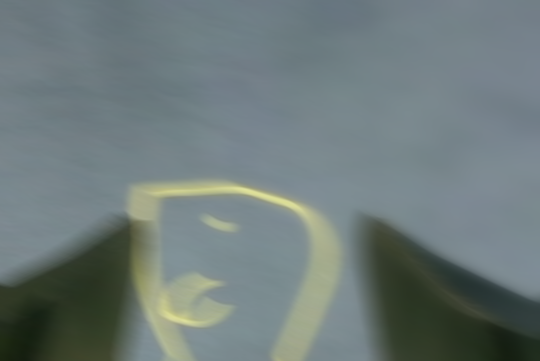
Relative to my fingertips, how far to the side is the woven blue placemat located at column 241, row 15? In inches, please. 0.2 left
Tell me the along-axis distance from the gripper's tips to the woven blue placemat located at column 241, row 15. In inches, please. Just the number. 5.4
